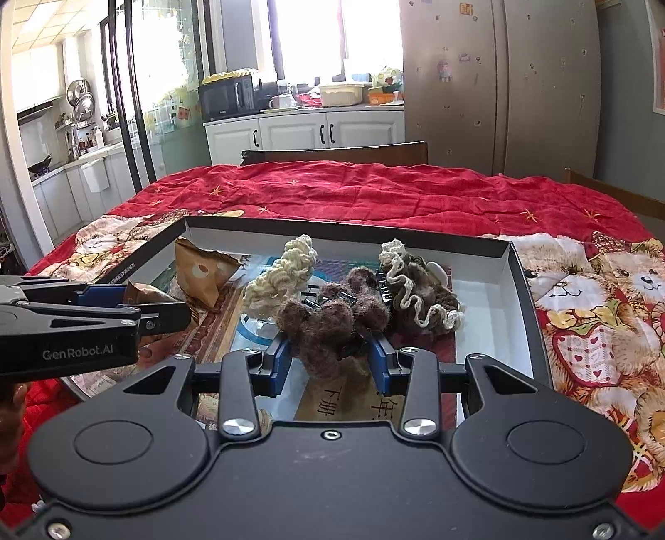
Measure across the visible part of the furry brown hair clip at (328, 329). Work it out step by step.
Real span ≈ 4.3 cm
Opposite edges: (293, 346), (384, 304)
Span in the image = √((384 − 293)² + (346 − 304)²) = 100 px
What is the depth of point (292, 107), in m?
1.720
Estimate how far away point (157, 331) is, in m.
0.152
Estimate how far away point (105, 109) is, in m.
2.628
